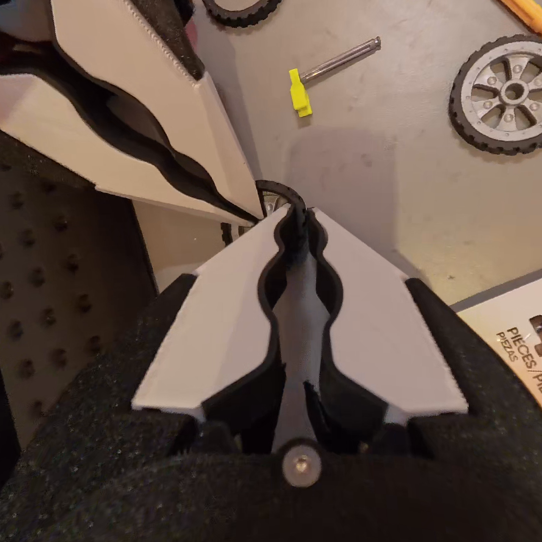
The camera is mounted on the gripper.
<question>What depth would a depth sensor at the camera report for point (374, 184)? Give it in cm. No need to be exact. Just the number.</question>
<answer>15</answer>
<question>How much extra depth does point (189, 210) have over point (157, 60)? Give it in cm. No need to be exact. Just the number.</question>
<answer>4</answer>
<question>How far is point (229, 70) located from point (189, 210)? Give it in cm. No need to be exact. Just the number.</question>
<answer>8</answer>
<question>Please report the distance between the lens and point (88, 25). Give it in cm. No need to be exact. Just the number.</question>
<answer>10</answer>
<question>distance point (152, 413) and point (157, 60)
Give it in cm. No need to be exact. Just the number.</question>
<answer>10</answer>
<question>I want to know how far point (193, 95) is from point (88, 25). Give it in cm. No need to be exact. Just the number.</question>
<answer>3</answer>
